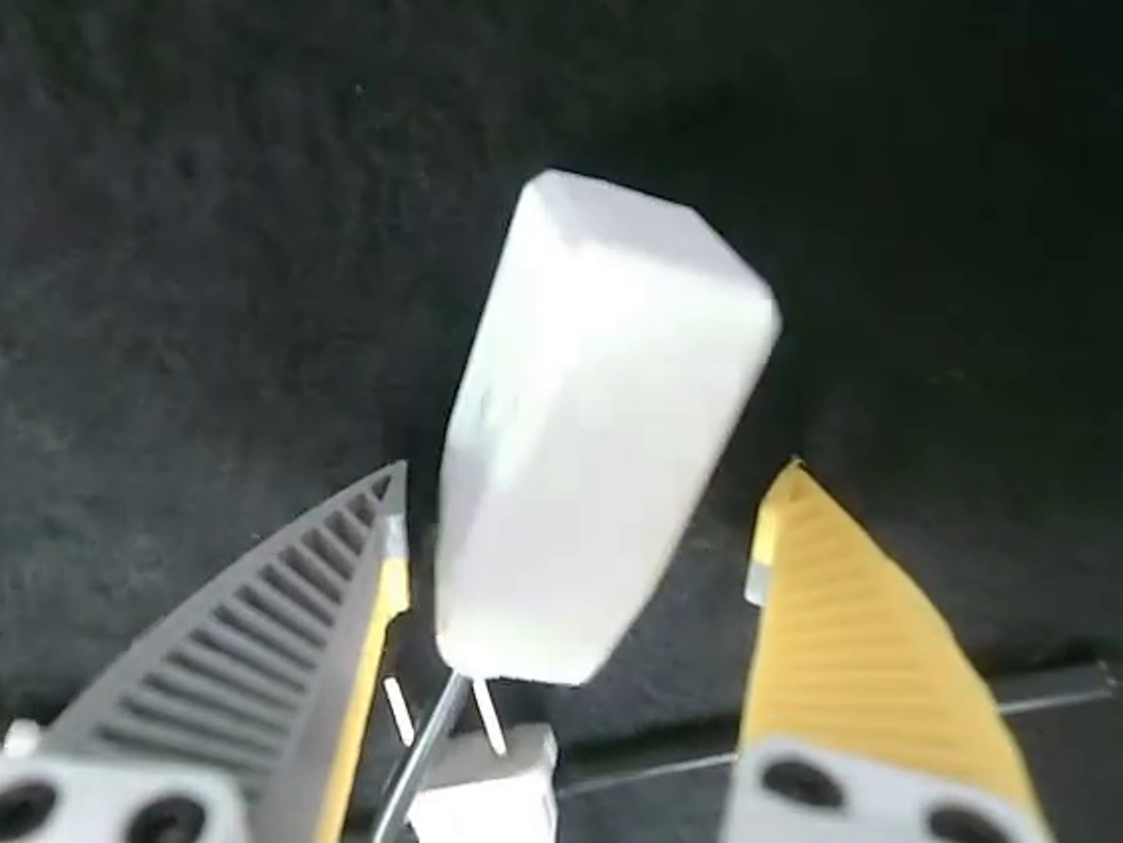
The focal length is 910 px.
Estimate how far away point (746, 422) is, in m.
0.113
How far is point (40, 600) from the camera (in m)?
0.139
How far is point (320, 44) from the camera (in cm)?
10.3
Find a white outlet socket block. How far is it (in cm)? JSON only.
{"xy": [628, 332], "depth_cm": 8.1}
